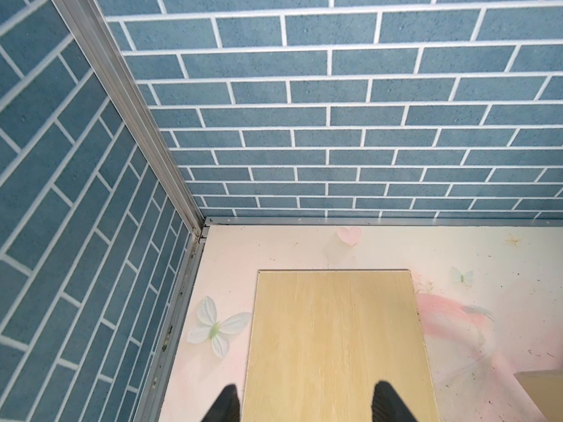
the surface at (493, 37) z distance from camera = 36.1 cm
the flat board at pixel (331, 348) depth value = 48.7 cm
the surface at (312, 105)–the surface at (205, 130) distance = 19.5 cm
closest to lens, the surface at (391, 130) or the surface at (291, 173) = the surface at (391, 130)
the surface at (325, 94) camera distance = 45.0 cm
